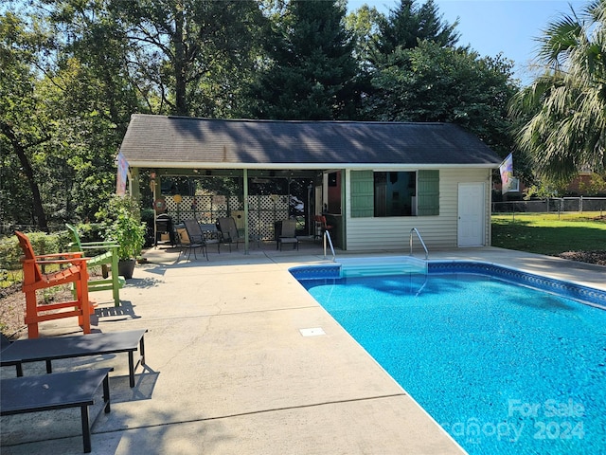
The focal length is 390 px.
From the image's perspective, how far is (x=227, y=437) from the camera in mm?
2529

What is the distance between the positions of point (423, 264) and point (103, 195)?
12.8 m

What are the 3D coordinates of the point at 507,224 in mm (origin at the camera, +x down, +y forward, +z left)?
(-157, 18406, -9681)

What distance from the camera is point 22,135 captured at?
44.4 feet

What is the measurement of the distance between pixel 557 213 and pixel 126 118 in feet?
81.4

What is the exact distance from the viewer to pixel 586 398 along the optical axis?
373cm

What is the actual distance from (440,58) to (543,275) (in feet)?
38.6

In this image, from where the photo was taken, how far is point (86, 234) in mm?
11094

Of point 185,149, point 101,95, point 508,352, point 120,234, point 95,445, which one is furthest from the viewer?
point 101,95

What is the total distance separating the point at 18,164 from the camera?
15508mm

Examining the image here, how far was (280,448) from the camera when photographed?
2402 millimetres

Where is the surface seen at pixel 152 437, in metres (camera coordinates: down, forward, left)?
(1.36, 2.53, 0.98)

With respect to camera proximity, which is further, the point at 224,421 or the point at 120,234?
the point at 120,234

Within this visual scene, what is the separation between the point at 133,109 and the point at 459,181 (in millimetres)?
15463

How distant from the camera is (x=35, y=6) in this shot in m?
17.3

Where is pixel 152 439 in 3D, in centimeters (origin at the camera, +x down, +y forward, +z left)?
(136, 251, 97)

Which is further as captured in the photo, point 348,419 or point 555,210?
point 555,210

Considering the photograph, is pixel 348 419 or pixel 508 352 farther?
pixel 508 352

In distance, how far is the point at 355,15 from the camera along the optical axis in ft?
96.7

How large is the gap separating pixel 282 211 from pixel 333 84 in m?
8.52

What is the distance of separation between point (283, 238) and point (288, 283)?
177 inches

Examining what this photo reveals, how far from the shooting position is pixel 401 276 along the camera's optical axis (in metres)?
9.48

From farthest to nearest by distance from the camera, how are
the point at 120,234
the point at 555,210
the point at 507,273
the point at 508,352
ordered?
the point at 555,210
the point at 507,273
the point at 120,234
the point at 508,352
